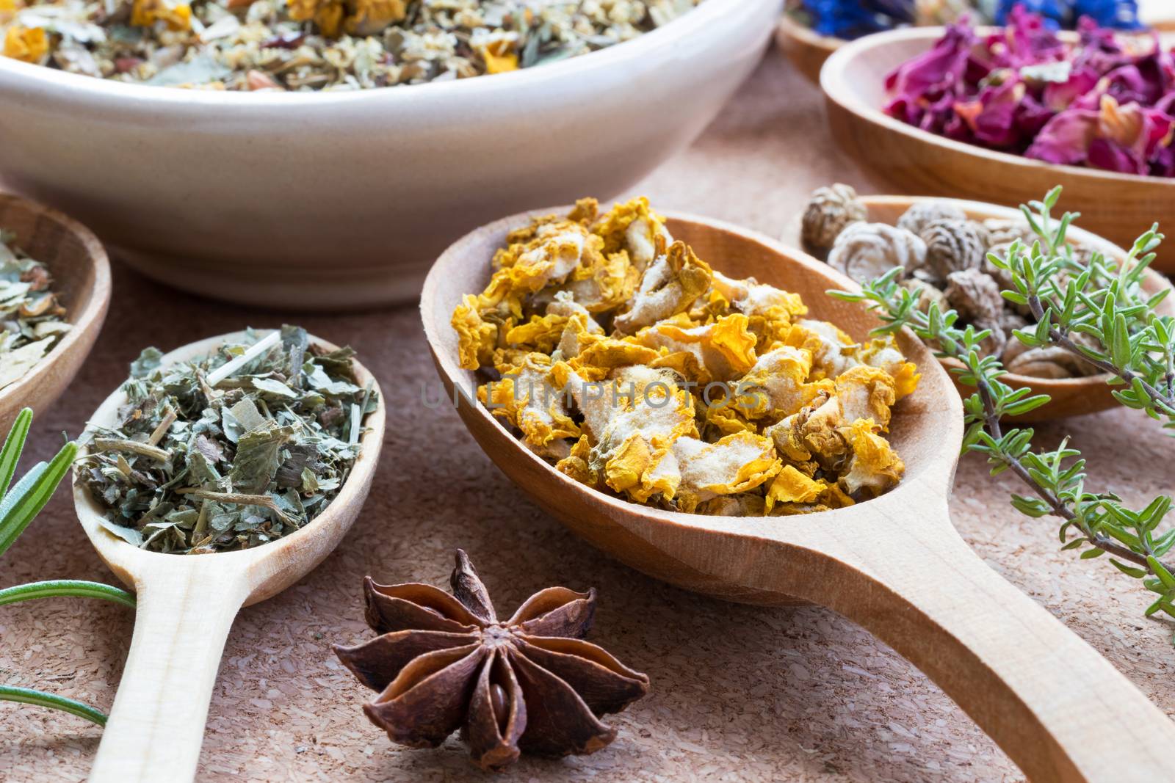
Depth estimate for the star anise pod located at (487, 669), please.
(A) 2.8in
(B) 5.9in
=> (B) 5.9in
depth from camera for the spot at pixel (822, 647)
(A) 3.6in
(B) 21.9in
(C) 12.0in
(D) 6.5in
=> (D) 6.5in
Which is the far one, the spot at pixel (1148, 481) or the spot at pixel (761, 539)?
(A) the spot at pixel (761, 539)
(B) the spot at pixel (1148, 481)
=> (B) the spot at pixel (1148, 481)
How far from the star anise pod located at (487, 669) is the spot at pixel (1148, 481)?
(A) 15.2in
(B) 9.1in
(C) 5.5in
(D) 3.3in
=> (D) 3.3in
